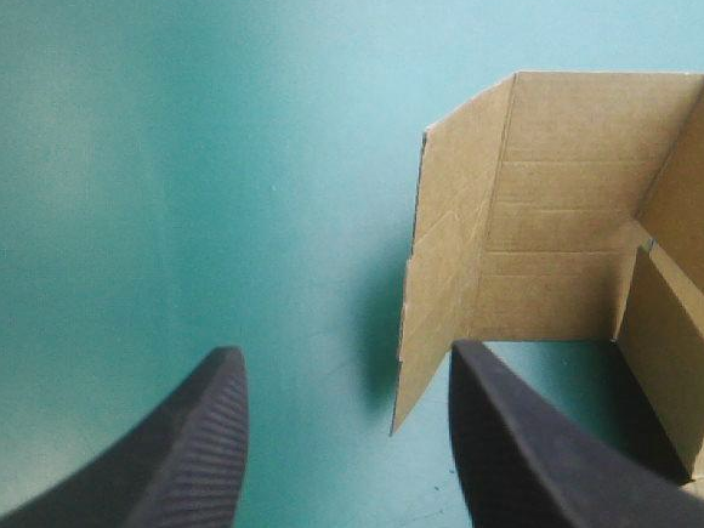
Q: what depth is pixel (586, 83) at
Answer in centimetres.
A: about 28.6cm
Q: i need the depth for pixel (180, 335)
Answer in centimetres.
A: about 38.4cm
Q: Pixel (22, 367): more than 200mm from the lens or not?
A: yes
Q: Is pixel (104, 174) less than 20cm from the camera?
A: no
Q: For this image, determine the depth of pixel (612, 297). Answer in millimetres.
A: about 382mm
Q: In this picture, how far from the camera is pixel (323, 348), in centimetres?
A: about 38.6cm
